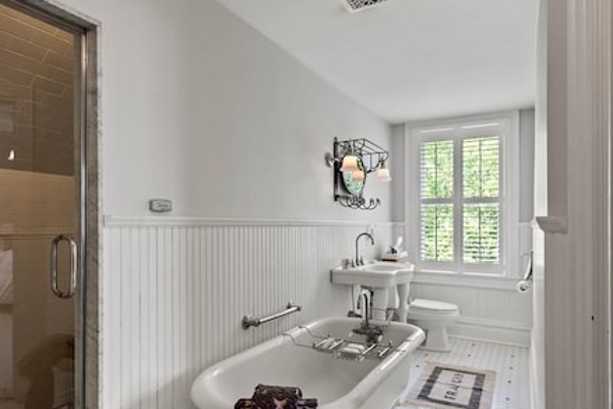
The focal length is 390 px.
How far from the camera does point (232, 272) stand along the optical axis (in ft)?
7.06

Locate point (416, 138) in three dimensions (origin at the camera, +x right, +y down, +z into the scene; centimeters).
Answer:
(129, -75, 465)

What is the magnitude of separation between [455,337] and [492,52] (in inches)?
115

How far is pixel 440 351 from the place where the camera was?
374 cm

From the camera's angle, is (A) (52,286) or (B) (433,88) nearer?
(A) (52,286)

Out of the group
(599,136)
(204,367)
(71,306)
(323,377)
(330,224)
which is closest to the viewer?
(599,136)

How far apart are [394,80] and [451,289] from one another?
242 cm

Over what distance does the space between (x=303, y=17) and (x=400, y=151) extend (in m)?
2.70

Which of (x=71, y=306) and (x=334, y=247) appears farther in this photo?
(x=334, y=247)

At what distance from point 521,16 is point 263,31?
149 centimetres

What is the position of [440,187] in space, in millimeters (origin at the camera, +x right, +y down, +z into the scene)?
(1533, -175, 4497)

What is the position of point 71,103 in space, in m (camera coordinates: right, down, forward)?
(-0.96, -0.40, 1.60)

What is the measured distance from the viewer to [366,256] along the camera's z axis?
3909 millimetres

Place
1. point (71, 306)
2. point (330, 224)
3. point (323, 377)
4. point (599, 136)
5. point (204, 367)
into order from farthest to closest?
point (330, 224), point (323, 377), point (204, 367), point (71, 306), point (599, 136)

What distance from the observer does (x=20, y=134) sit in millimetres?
1807

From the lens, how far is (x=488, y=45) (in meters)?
2.66

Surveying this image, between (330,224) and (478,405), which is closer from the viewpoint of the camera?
(478,405)

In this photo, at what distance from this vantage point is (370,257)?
400 cm

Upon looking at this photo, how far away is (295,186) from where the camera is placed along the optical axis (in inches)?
111

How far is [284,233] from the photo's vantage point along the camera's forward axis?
264 centimetres

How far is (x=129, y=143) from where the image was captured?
1643mm

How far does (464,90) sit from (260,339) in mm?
2756

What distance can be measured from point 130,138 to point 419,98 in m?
2.87
